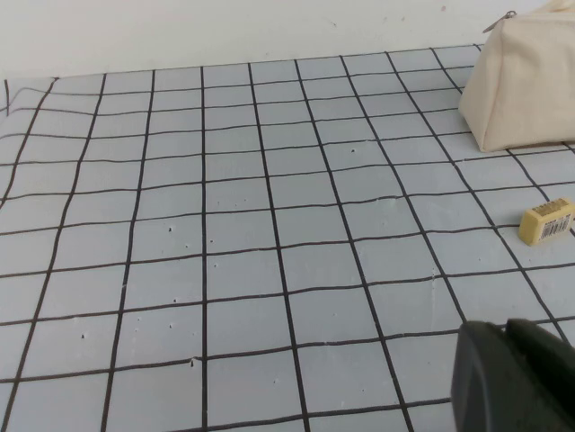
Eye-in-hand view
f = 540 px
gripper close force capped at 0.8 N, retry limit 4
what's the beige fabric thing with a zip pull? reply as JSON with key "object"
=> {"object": "zippered pouch"}
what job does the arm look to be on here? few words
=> Probably putting a small item in a pouch
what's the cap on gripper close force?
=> 0.8 N
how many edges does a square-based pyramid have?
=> Eight edges
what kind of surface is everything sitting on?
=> A white surface marked with a grid of black lines.
Which is closer to the camera if you compare the surface at 486,91 and the spot at 547,220?
=> spot at 547,220
Can you tell how far the surface at 234,207 is from the camera in centimeters? Leave out the unit.
=> 40.1
